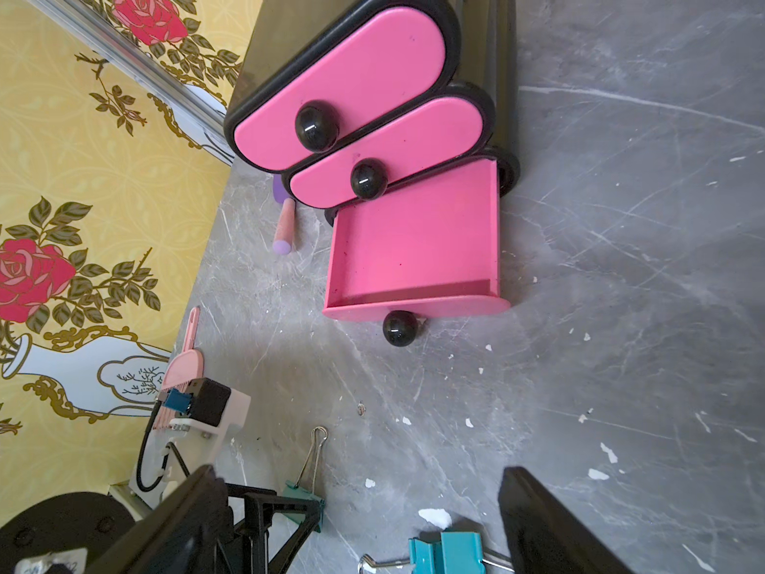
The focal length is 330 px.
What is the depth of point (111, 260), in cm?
62.1
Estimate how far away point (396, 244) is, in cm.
34.0
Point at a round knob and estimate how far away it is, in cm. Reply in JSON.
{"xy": [317, 127], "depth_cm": 22.0}
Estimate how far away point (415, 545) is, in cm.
24.0
